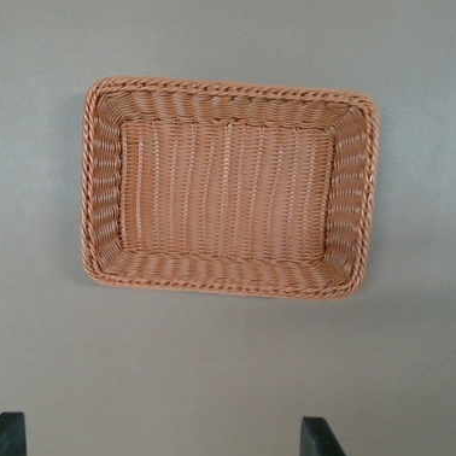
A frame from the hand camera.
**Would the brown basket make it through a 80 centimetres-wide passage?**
Yep.

